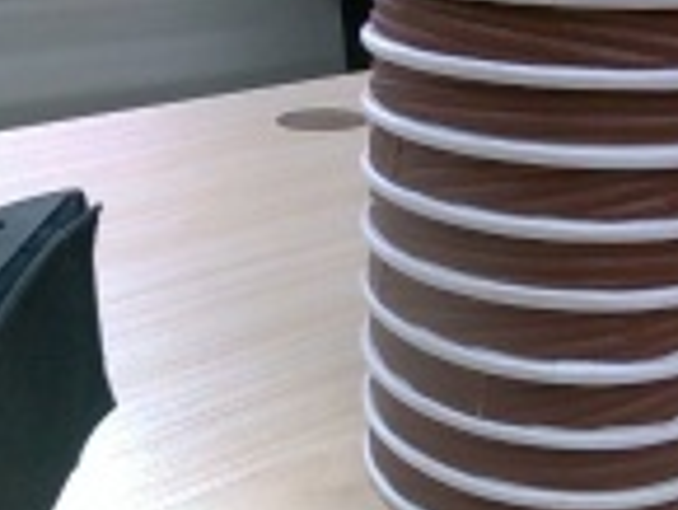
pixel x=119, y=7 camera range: 155.8 cm.
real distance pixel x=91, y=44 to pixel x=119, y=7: 7.3 cm.
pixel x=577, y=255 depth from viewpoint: 18.2 cm.
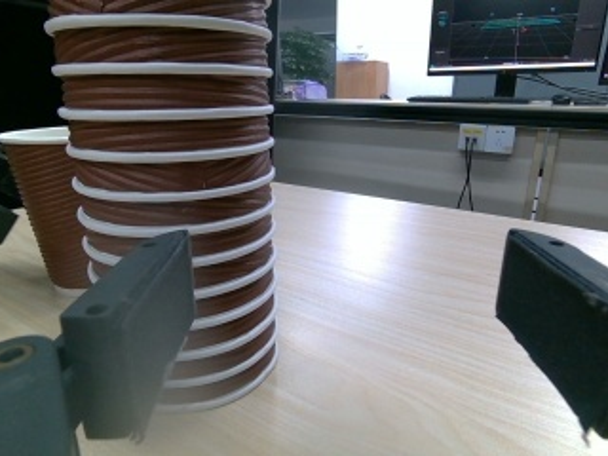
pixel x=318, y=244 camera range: 38.7 cm.
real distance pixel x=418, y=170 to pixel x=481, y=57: 54.7 cm.
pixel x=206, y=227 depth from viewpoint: 16.0 cm.
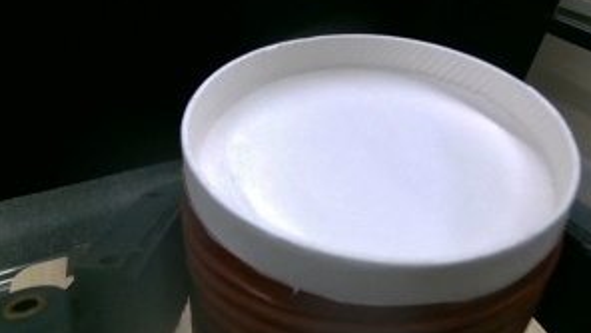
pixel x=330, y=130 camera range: 8.0 cm.
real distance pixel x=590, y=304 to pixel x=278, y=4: 113.3 cm.
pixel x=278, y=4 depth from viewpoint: 111.5 cm.
